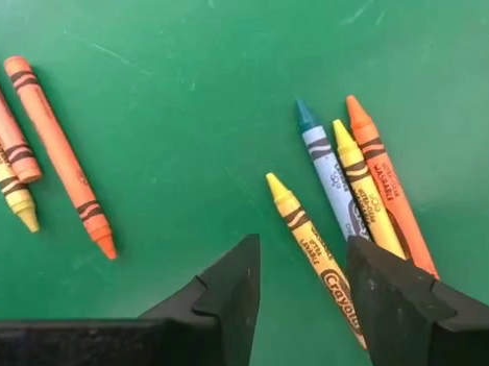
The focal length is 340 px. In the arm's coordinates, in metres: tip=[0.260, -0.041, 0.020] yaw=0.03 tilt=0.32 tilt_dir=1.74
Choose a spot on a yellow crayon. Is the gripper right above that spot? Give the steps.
Yellow crayon: pixel (304, 235)
Going straight down, the gripper lands at: (303, 238)
Offset right in the picture: about 0.000 m
Offset up in the picture: about 0.002 m
Picture right, in the arm's axes = (cos(yaw), sin(yaw)) = (cos(0.03), sin(0.03)) = (1.000, 0.030)
Picture up, in the arm's axes = (-sin(yaw), cos(yaw)) = (-0.030, 1.000)
Move = offset right * picture right + offset up * picture up = 0.000 * (1.000, 0.030) + 0.002 * (-0.030, 1.000) = (0.000, 0.002) m
Target = tip + move = (0.260, -0.041) + (0.000, 0.002) = (0.260, -0.039) m
Distance to move = sqrt(0.000^2 + 0.002^2) = 0.002 m
Lined up (within 0.02 m)? 0.002 < 0.02, so yes
